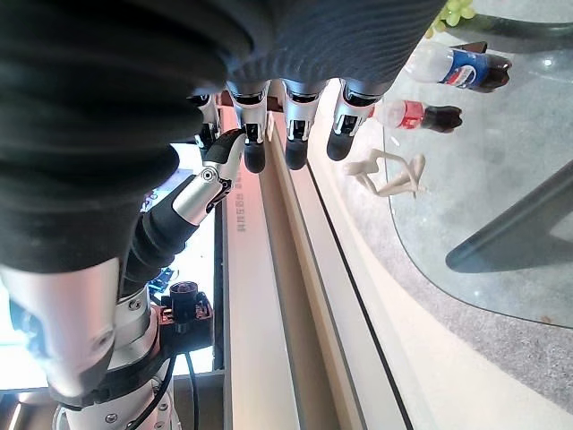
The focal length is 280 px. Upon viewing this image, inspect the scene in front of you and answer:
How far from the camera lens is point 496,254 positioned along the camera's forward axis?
56.4cm

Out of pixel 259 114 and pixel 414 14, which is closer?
pixel 414 14

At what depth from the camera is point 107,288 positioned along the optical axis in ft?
0.280

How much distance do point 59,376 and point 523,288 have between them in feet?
2.205

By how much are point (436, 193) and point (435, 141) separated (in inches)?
4.97

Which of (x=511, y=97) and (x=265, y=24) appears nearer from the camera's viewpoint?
(x=265, y=24)

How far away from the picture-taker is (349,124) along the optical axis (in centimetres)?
16.3

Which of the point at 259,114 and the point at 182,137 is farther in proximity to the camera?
the point at 259,114

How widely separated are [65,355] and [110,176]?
0.278 feet

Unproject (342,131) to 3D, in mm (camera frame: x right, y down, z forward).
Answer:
(40, -60, 169)

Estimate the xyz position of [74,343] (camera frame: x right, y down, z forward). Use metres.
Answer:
(-0.070, 0.039, 0.099)

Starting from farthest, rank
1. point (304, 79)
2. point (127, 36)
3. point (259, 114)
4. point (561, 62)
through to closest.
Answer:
point (561, 62), point (259, 114), point (304, 79), point (127, 36)

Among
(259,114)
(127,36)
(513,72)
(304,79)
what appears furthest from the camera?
(513,72)

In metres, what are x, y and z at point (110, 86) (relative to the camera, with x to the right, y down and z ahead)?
(-0.027, -0.024, 0.046)

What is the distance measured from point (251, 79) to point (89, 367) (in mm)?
138

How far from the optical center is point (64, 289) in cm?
7.1

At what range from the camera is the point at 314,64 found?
3.39 inches

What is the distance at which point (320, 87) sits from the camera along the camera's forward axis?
0.395ft

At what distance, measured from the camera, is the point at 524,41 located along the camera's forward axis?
1.645 ft

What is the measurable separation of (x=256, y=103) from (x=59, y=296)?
0.100 meters

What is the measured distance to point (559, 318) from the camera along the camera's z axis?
462 millimetres

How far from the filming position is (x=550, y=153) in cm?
47.2

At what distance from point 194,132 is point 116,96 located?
0.087 ft
